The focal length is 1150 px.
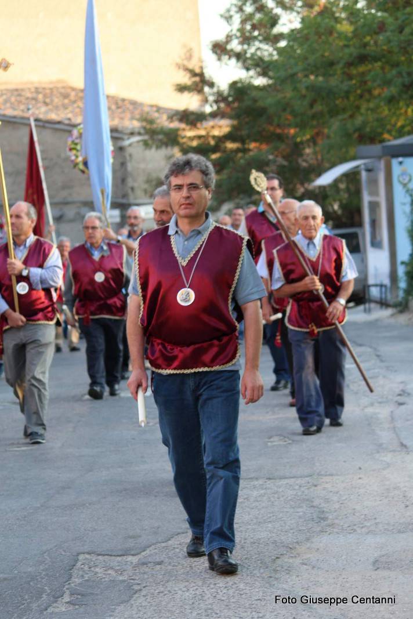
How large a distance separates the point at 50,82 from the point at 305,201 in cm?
4044

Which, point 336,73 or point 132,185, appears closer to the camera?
point 336,73

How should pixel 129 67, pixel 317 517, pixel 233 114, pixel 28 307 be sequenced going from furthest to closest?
pixel 129 67, pixel 233 114, pixel 28 307, pixel 317 517

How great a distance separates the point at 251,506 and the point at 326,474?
3.08 feet

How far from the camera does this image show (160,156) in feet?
138

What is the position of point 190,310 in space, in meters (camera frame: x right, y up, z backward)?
(-0.07, 0.00, -5.25)

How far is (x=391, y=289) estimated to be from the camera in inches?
871

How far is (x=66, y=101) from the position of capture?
145ft

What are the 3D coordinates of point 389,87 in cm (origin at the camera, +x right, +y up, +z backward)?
(343, 417, -2156)

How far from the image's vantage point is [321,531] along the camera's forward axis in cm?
584

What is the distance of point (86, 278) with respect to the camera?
12383 mm

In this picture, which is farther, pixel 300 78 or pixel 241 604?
pixel 300 78

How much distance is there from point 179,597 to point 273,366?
31.0 feet

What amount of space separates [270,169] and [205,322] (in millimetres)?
31015

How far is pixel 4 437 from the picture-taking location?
976 centimetres

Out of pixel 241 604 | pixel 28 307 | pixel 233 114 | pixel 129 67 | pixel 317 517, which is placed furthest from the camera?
pixel 129 67

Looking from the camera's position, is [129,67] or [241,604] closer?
[241,604]

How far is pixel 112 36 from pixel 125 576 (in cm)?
4586

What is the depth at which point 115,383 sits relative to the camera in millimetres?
12672

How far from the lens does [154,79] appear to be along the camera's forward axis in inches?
1959

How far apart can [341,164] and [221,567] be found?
24.0 meters

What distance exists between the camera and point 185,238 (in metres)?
5.39

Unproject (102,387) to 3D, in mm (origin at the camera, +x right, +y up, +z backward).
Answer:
(-1104, -835, -12258)
